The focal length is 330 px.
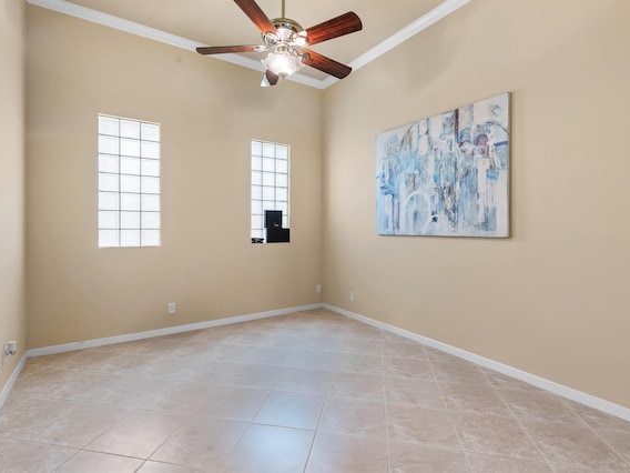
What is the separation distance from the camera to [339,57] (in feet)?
14.2

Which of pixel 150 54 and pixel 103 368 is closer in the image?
pixel 103 368

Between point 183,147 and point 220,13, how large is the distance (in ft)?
4.89

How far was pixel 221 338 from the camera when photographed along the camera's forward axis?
3789 millimetres

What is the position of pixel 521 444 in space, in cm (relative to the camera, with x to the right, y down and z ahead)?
(120, 121, 191)

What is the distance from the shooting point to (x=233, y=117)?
4.34m

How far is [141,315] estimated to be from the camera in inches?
148

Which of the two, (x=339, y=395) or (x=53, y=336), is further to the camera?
(x=53, y=336)

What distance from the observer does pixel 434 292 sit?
11.5 ft

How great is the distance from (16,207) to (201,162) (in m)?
1.87

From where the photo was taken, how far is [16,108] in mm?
2745

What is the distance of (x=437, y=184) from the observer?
3.39 m

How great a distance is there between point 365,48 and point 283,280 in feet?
10.7

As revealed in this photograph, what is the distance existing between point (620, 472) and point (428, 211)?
2.36 m

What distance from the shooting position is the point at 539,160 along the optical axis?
8.54ft

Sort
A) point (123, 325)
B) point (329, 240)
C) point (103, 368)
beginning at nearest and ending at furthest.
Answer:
point (103, 368), point (123, 325), point (329, 240)

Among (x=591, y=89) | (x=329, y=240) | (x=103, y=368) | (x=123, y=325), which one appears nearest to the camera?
(x=591, y=89)

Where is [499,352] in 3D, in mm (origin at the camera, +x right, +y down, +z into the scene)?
(1635, 1028, 2906)

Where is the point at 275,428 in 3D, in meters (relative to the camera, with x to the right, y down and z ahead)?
(-0.25, 1.21, 2.07)

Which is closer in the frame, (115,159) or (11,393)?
(11,393)

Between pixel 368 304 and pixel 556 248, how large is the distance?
91.3 inches

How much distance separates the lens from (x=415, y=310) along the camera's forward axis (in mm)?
3711

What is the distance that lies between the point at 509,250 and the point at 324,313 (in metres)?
2.77
